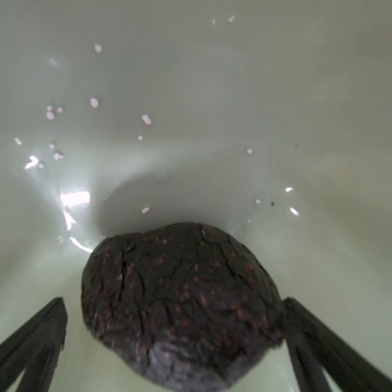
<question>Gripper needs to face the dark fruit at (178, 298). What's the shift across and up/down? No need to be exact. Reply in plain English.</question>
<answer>I'd say 4 mm right and 20 mm up.</answer>
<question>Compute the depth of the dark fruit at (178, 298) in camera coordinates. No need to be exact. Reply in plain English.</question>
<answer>Maybe 77 mm.</answer>
